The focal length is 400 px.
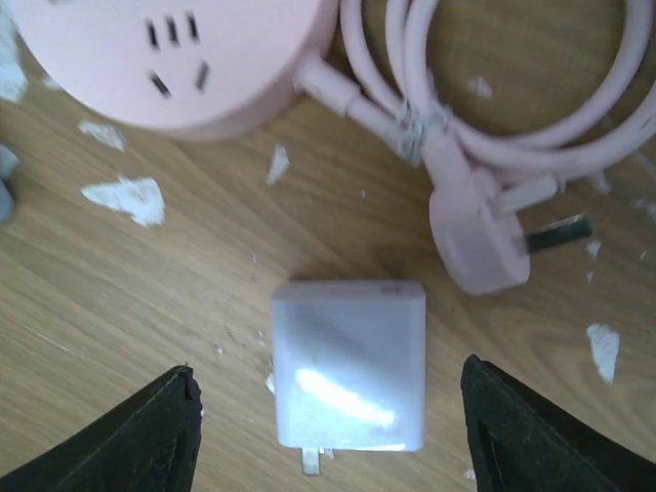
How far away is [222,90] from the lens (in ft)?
0.389

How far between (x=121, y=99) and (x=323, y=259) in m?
0.084

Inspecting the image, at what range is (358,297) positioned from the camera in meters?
0.125

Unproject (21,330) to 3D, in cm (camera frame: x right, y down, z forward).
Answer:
(-13.0, 3.5, 16.7)

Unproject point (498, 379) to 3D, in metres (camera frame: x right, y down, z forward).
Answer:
(0.034, 0.026, 0.080)

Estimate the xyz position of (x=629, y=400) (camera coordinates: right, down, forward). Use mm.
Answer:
(110, 56, 145)

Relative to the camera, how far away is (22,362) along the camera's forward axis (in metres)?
0.169

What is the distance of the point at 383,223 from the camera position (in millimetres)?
146

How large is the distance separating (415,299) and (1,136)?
0.560 feet

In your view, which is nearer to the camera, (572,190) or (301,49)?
(301,49)

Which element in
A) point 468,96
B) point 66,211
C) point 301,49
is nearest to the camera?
point 301,49

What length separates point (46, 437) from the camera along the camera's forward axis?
17.3 cm

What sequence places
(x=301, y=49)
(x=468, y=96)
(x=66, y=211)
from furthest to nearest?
(x=66, y=211), (x=468, y=96), (x=301, y=49)

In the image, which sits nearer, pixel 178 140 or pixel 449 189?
pixel 449 189

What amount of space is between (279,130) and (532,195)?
8.7cm

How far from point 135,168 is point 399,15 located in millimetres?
109

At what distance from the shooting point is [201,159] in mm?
150

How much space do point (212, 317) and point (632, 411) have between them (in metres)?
0.161

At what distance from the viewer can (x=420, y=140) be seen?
12.3 cm

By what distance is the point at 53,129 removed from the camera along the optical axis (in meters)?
0.154

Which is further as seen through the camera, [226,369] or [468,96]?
[226,369]

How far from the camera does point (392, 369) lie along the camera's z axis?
0.127 meters

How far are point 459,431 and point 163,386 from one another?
0.394 feet
